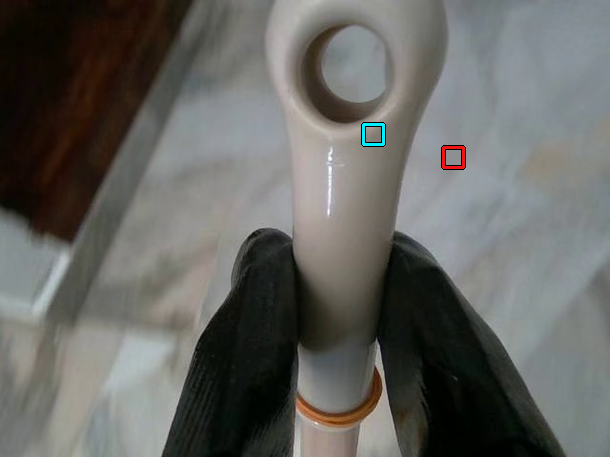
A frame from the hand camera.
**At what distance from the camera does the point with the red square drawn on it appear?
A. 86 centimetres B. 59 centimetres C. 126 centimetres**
A.

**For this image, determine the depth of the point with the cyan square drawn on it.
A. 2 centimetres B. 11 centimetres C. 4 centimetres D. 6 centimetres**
D.

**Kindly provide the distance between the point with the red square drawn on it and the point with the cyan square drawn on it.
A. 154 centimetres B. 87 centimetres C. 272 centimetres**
B.

